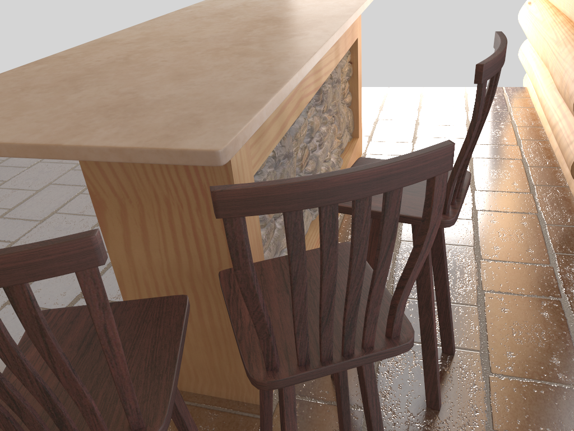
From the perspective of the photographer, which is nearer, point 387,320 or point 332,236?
point 332,236

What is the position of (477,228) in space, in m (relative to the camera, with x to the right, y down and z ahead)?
(1.14, 0.08, 2.98)

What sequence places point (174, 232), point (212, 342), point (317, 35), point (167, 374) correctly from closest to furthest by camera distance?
point (167, 374), point (174, 232), point (212, 342), point (317, 35)

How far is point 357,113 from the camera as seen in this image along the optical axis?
12.3 ft

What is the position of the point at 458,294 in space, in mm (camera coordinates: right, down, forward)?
(857, 393, 2479)

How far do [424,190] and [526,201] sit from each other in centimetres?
188

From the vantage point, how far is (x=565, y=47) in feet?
10.8

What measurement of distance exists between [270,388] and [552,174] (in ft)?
10.4

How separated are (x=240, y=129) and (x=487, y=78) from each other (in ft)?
2.11

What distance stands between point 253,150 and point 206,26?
3.76ft

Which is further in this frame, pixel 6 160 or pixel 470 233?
pixel 6 160

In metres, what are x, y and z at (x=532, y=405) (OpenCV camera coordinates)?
(0.94, 0.72, 1.89)

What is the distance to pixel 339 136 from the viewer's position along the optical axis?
11.0 feet

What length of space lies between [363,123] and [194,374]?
3.25 metres

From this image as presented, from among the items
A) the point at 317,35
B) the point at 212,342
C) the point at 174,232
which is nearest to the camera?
the point at 174,232

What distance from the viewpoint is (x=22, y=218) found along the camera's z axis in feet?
11.8

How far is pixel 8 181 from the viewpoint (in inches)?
165

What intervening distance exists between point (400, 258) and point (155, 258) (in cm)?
151

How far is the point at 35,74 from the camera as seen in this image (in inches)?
72.5

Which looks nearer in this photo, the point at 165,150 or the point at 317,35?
the point at 165,150

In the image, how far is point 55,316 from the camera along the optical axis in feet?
4.09

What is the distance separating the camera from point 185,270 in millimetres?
1735

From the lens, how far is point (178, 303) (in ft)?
4.11
